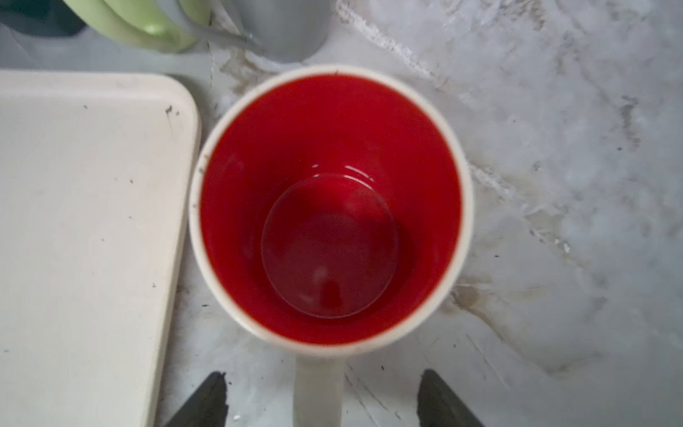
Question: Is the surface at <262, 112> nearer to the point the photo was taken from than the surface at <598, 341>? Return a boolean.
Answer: true

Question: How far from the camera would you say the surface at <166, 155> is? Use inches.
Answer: 6.7

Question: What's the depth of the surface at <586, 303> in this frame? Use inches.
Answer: 6.4

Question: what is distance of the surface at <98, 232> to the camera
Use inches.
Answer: 6.1

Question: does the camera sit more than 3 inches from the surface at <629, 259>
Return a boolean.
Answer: true

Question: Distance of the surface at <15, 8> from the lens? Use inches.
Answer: 6.4

